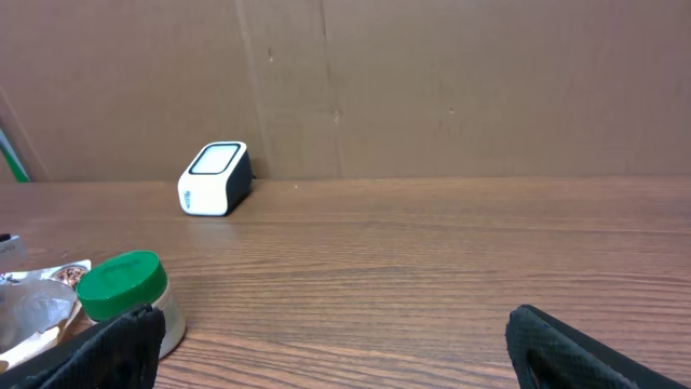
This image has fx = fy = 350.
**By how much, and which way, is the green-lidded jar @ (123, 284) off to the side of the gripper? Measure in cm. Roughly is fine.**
Left: 18 cm

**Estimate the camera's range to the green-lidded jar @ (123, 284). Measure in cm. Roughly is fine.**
29 cm

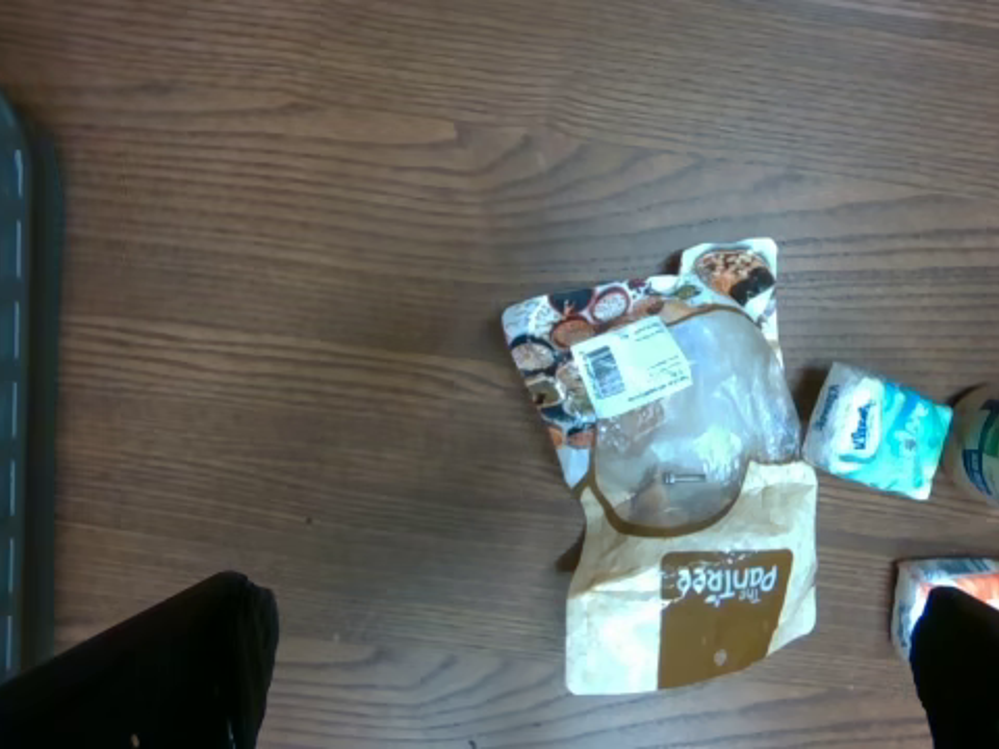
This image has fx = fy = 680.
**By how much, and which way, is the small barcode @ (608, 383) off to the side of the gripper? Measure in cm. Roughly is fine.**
Right: 1 cm

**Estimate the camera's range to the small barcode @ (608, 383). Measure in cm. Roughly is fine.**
32 cm

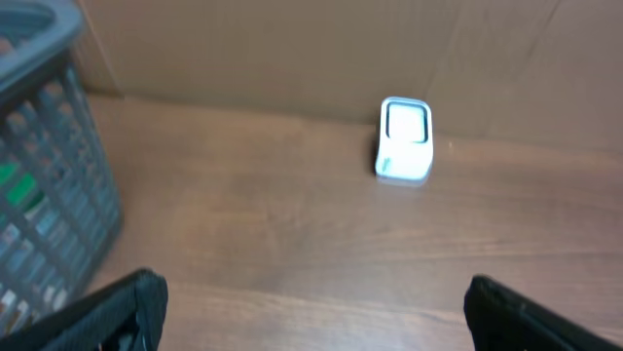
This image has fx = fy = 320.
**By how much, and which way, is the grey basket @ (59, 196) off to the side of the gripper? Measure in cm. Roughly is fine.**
Left: 24 cm

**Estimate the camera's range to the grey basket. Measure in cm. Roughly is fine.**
30 cm

